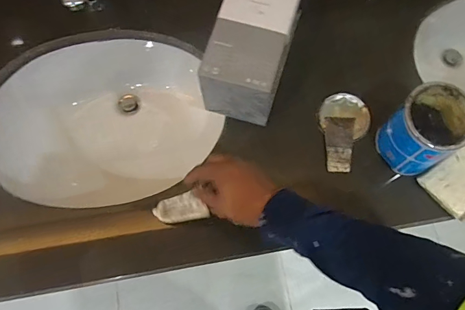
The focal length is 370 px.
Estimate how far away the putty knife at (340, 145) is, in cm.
65.2
